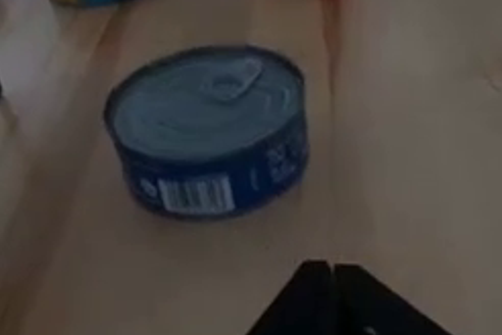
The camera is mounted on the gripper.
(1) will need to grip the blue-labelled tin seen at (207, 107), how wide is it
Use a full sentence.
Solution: The real width of the blue-labelled tin seen at (207, 107) is roughly 78 mm.
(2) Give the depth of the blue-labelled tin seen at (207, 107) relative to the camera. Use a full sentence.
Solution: In this image, the depth of the blue-labelled tin seen at (207, 107) is roughly 273 mm.
